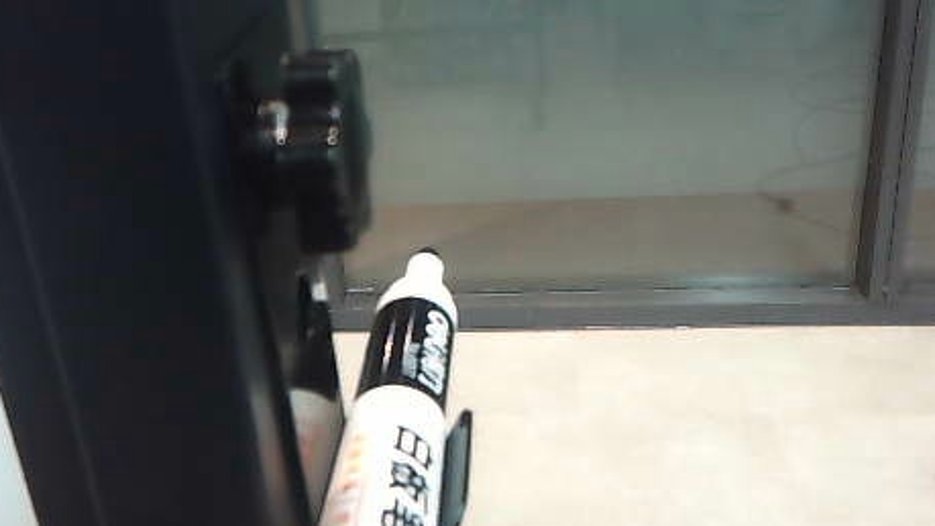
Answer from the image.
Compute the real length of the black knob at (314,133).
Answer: My estimate is 0.8 inches.
